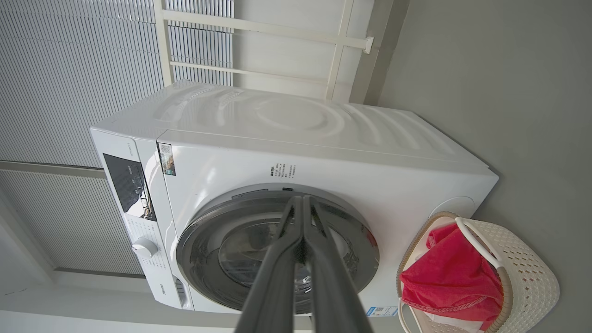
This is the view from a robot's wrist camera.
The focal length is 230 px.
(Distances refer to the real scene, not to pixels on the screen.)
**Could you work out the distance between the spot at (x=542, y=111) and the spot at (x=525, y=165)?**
4.1 inches

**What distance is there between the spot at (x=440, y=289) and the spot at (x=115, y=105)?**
60.7 inches

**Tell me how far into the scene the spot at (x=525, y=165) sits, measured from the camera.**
16.9 inches

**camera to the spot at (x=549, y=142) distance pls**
15.3 inches

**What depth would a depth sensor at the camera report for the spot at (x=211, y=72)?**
44.6 inches

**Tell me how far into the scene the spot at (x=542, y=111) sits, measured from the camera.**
15.8 inches

